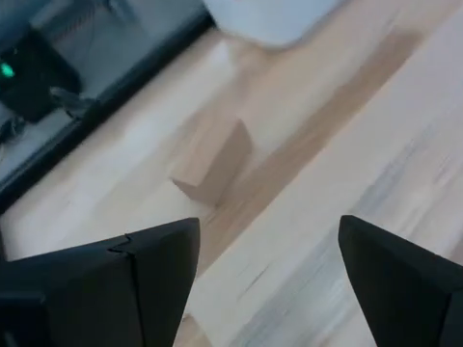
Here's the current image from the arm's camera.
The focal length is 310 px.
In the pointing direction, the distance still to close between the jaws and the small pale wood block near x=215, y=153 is 12.0 cm.
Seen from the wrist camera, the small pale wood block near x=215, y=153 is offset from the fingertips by 2.8 cm left.
